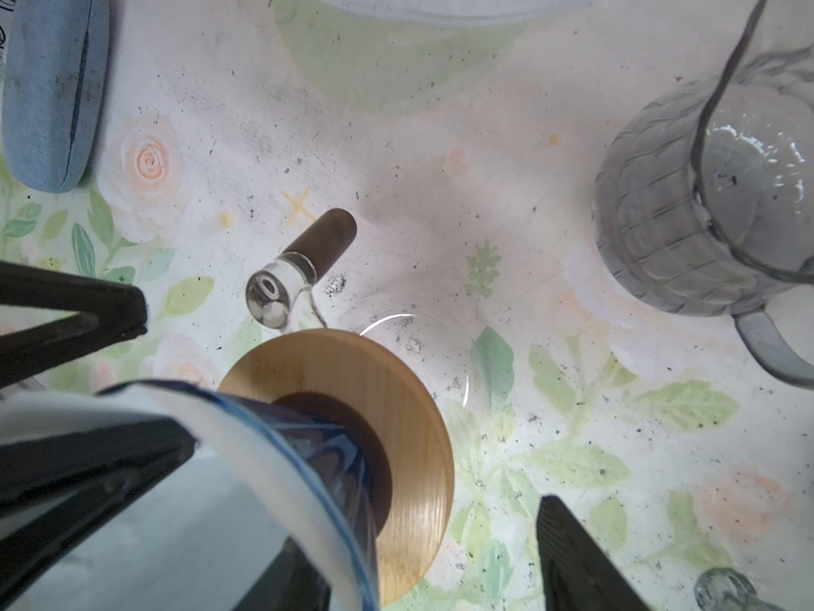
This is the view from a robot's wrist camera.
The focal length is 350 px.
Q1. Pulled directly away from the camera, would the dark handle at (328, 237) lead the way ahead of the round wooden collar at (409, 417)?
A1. yes

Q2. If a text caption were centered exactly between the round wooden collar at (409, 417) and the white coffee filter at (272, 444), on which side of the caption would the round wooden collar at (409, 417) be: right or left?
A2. right

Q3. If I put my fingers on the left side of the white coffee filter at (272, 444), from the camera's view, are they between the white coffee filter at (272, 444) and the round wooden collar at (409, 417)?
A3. no

